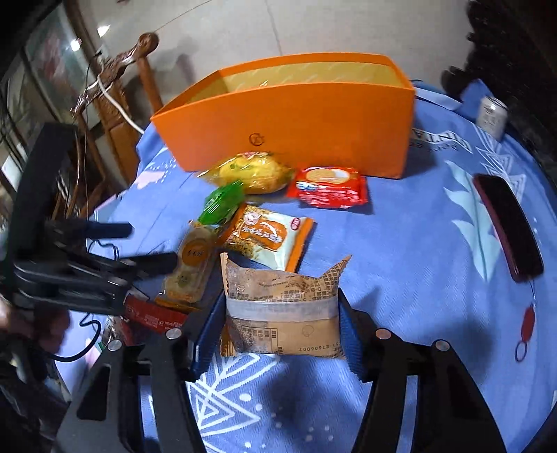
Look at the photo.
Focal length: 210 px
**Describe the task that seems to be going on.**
Robot grippers seem to be picking up packaged snacks, probably to put them in the orange box.

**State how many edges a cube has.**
A cube has twelve edges.

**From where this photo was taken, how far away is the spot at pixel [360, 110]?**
Approximately 16.5 cm.

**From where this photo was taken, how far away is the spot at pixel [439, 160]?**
Approximately 21.8 cm.

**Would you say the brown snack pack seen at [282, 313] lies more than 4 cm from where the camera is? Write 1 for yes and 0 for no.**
1

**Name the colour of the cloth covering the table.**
Blue with white patterns

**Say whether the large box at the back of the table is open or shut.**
The box is open at the top.

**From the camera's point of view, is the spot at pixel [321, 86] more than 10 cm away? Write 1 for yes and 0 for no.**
1

